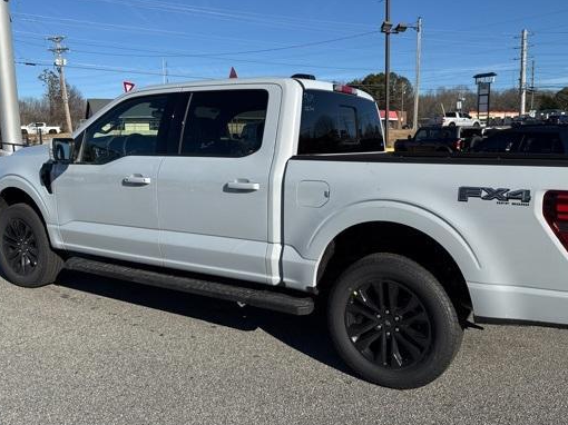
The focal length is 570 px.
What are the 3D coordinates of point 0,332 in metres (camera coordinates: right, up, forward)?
(-2.26, -0.95, 4.64)

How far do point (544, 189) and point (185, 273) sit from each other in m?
2.75

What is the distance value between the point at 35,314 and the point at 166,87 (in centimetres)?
229

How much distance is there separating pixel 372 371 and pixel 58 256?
3449mm

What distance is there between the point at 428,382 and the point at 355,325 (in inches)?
22.6

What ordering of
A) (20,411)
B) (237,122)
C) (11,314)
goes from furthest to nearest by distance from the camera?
(11,314), (237,122), (20,411)

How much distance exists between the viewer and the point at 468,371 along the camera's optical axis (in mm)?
3817

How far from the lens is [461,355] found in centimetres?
407

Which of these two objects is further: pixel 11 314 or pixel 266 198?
pixel 11 314

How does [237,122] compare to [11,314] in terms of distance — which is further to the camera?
[11,314]

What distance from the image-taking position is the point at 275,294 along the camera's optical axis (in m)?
4.00

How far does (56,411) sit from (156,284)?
1300 millimetres

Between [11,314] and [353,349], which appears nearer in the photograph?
[353,349]

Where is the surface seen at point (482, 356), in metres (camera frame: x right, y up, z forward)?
(1.43, -1.04, 4.04)

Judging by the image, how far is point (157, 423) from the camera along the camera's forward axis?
3.22 meters

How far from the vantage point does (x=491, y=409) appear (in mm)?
3306

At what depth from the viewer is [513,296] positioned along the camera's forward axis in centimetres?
318

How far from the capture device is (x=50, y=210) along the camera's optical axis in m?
5.31

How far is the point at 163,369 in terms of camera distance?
3899 millimetres

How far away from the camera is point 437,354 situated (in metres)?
3.40

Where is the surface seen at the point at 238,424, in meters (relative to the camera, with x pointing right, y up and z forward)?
(-0.25, -1.19, 3.20)

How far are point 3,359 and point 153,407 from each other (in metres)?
1.40

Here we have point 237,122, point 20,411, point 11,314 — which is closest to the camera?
point 20,411
